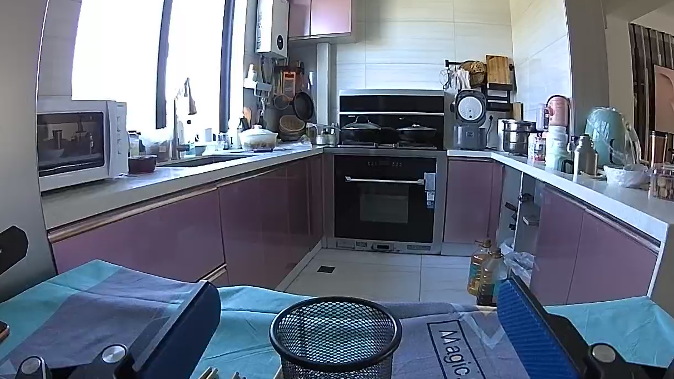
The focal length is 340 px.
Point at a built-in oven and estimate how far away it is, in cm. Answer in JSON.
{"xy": [387, 198], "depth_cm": 259.0}
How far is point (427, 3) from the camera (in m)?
2.758
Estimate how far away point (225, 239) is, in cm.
125.9
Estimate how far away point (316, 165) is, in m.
2.574
